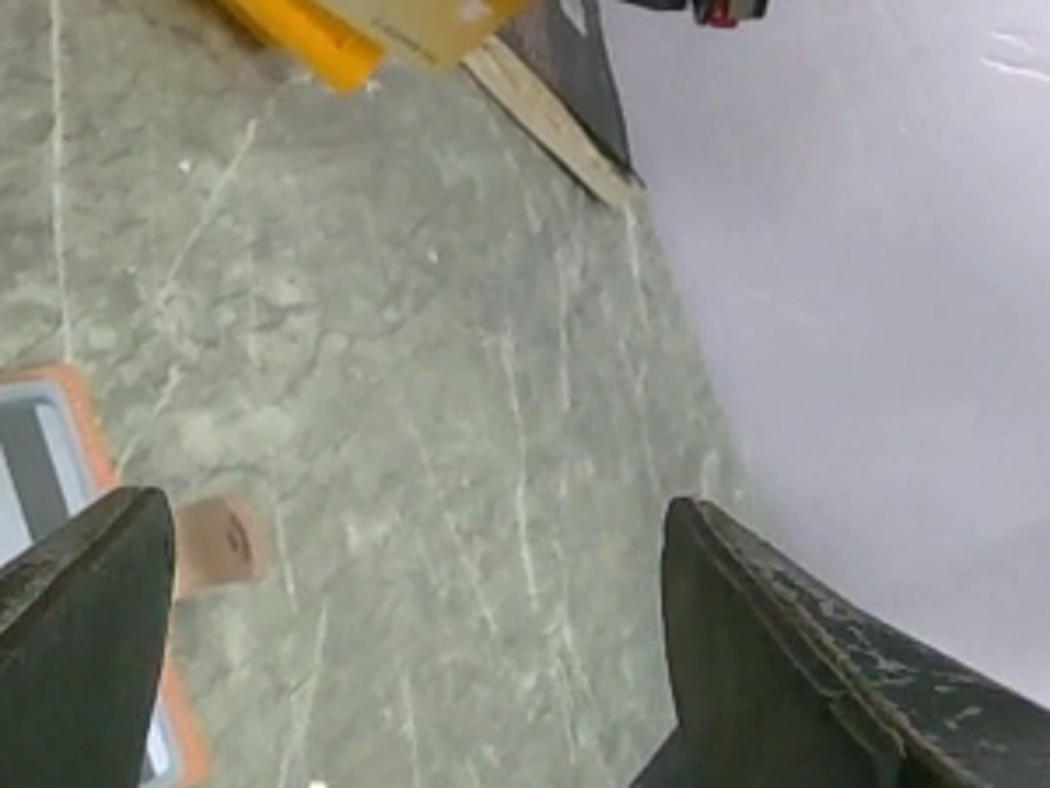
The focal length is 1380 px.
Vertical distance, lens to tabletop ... 9.3 in
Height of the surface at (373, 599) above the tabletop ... 0.0 in
